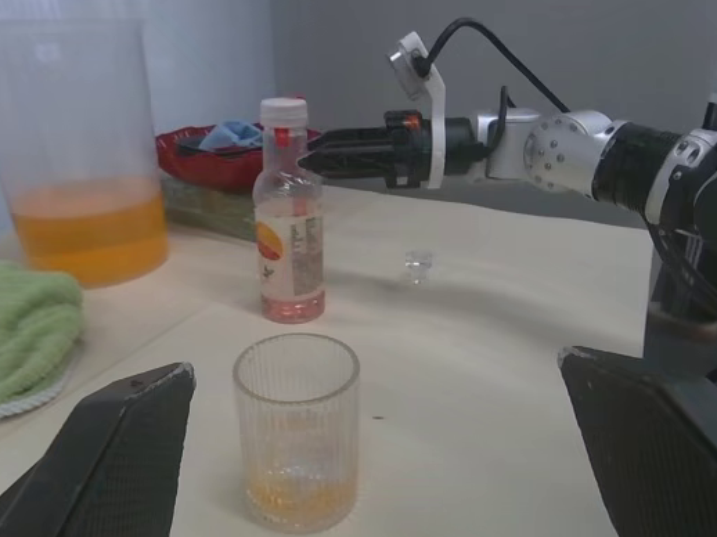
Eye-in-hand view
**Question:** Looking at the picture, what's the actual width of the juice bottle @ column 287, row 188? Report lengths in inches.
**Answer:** The juice bottle @ column 287, row 188 is approximately 2.2 in in width.

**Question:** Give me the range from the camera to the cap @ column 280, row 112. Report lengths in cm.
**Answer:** In camera coordinates, the cap @ column 280, row 112 has a depth of 44.0 cm.

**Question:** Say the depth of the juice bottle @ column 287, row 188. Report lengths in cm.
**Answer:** The range from the camera to the juice bottle @ column 287, row 188 is 46.1 cm.

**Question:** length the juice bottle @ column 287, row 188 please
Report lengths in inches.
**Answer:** Measured end to end, the juice bottle @ column 287, row 188 is approximately 7.7 in.

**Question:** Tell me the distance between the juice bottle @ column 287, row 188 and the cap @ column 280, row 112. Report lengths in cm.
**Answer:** The actual distance between the juice bottle @ column 287, row 188 and the cap @ column 280, row 112 is close to 6.0 cm.

